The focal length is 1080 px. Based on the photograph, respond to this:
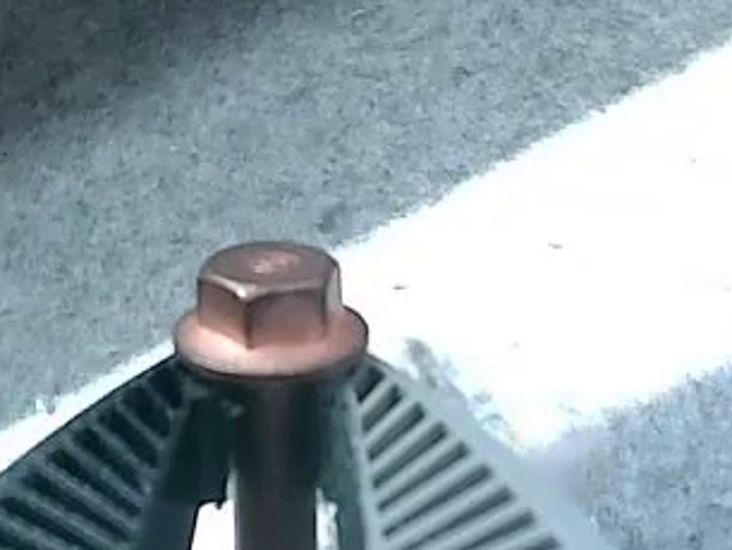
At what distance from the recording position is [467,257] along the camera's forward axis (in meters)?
0.31

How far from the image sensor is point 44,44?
14.68 inches

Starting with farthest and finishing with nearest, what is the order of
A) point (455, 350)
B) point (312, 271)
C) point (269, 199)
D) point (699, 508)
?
point (269, 199), point (455, 350), point (699, 508), point (312, 271)

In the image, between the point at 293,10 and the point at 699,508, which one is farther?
the point at 293,10

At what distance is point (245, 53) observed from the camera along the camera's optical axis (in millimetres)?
358

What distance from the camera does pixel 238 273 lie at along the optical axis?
0.413 ft

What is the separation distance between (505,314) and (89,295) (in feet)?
0.41

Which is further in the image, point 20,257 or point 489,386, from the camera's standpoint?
point 20,257

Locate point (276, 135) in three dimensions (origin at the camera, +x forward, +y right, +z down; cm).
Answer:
(34.2, -2.9, -4.5)

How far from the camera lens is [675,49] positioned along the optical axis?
338mm

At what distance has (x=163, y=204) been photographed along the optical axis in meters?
0.34

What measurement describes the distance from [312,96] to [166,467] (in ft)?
0.83

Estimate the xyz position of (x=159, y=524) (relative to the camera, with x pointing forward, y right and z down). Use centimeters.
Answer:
(10.2, -1.9, 2.3)

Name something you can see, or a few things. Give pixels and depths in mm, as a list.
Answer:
- bolt [269, 319]: 122 mm

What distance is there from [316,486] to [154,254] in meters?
0.22

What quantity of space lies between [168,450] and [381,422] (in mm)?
22

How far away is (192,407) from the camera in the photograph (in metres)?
0.12

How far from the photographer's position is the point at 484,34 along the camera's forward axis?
0.35m
